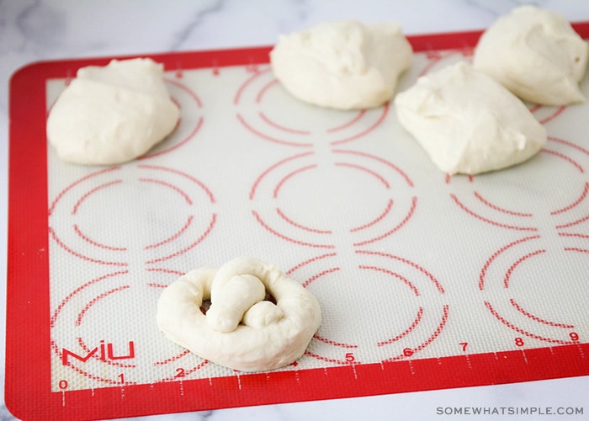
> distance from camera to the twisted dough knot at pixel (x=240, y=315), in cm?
The twisted dough knot at pixel (x=240, y=315) sits about 59.0 cm away.
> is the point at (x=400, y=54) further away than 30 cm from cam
yep
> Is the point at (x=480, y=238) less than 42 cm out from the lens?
nope
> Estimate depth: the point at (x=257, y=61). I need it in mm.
Somewhere near 772 mm.
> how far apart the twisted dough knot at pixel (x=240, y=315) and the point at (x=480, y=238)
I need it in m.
approx 0.139 m
